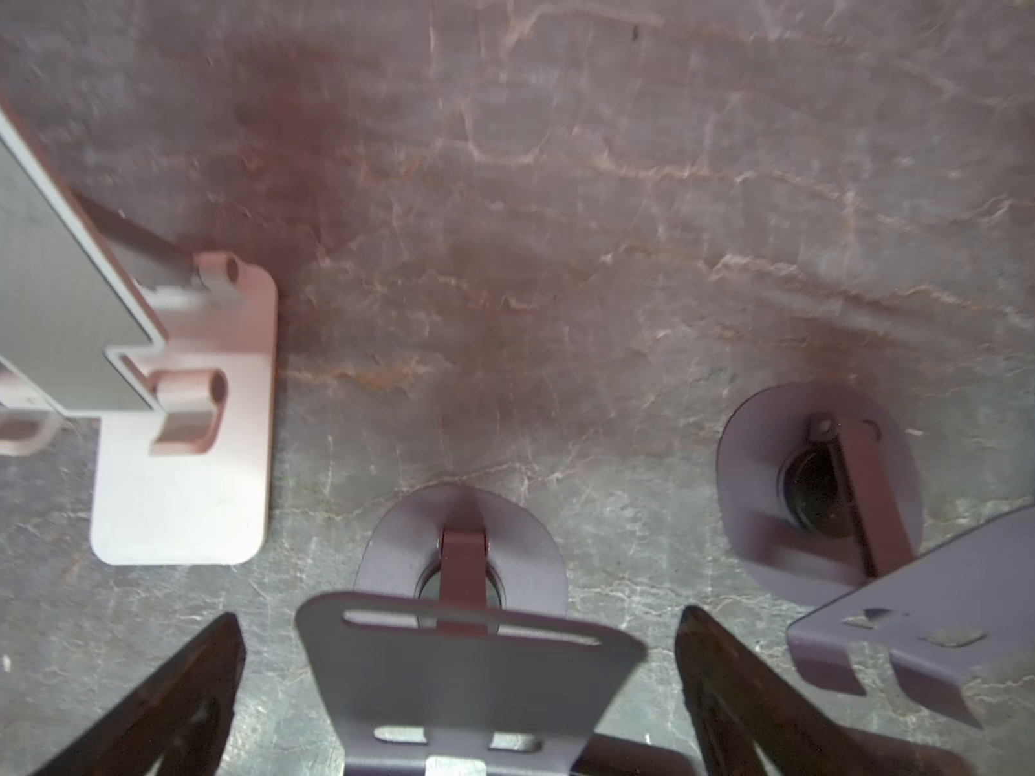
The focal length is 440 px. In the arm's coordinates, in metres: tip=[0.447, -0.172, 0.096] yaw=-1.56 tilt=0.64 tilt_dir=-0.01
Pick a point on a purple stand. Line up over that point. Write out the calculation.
Purple stand: at (468, 678)
Where the gripper would land: (460, 630)
Error right in the image ≈ 0.001 m
Error up in the image ≈ -0.003 m
Image right, in the arm's axes = (cos(yaw), sin(yaw)) = (cos(-1.56), sin(-1.56)) = (0.011, -1.000)
Image up, in the arm's axes = (-sin(yaw), cos(yaw)) = (1.000, 0.011)
Move = error right * image right + error up * image up = 0.001 * (0.011, -1.000) + (-0.003) * (1.000, 0.011) = (-0.003, -0.001) m
New position = tip + move = (0.447, -0.172) + (-0.003, -0.001) = (0.444, -0.173) m
Distance to move = sqrt((-0.003)^2 + (-0.001)^2) = 0.003 m
Lined up before moving (within 0.02 m)? 0.003 < 0.02, so yes
